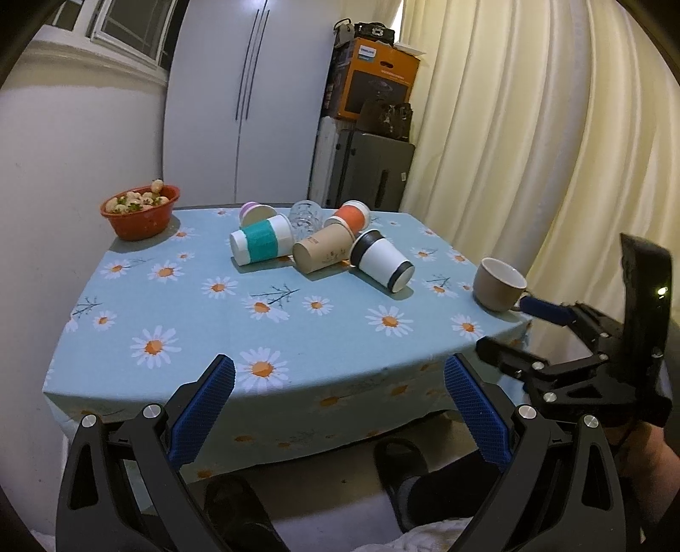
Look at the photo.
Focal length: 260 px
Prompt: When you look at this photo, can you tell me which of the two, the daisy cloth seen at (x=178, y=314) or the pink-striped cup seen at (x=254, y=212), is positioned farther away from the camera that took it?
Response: That's the pink-striped cup.

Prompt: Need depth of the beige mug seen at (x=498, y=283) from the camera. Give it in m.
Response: It's 0.385 metres away.

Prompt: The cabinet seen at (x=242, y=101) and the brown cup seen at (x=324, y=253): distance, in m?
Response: It comes to 1.447 metres.

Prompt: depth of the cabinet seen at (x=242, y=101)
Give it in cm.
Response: 121.5 centimetres from the camera.

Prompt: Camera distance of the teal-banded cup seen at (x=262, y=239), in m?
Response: Looks like 0.383 metres.

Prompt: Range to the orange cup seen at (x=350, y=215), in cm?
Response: 51.8 centimetres.

